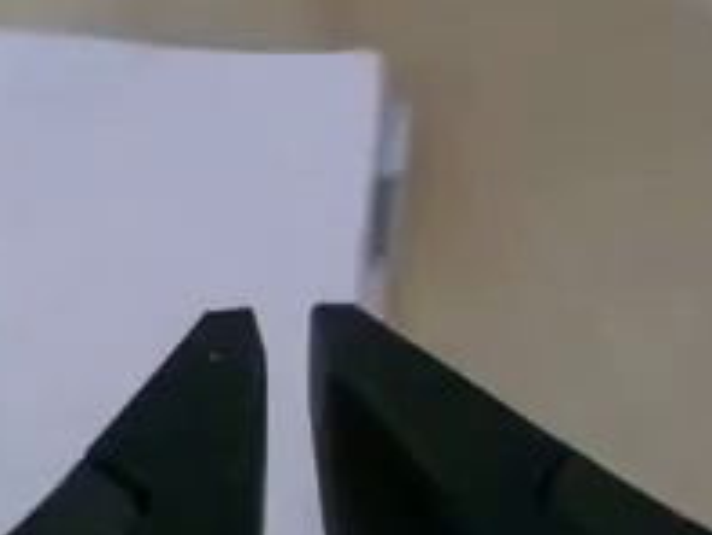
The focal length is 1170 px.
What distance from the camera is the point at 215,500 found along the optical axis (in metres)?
0.07

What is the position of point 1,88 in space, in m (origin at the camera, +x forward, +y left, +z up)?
(0.160, 0.051, 0.025)

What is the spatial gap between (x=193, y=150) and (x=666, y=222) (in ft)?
0.19

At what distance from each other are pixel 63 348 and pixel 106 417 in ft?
0.04

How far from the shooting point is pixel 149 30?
160 millimetres

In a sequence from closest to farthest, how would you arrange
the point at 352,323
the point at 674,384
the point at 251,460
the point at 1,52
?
the point at 251,460, the point at 352,323, the point at 674,384, the point at 1,52

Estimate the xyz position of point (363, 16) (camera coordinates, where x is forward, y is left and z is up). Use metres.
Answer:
(0.157, -0.001, 0.034)

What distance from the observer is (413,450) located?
0.08m

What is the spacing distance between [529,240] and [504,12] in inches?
1.24

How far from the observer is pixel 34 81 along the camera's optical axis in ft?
0.52

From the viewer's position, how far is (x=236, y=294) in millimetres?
146

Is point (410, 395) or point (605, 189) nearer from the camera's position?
point (410, 395)

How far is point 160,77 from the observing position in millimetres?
158

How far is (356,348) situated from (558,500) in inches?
1.09

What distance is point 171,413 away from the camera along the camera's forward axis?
0.08 meters

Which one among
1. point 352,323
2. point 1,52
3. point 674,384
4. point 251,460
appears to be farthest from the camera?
point 1,52

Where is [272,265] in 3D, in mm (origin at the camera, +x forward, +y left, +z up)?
(147, 11, 0)

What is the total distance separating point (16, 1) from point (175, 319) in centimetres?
5.6

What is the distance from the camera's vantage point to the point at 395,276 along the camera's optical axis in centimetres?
14.5

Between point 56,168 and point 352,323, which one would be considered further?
point 56,168

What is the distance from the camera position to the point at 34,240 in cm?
15.2

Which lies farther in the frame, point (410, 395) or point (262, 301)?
point (262, 301)

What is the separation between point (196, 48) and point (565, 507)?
10.3cm
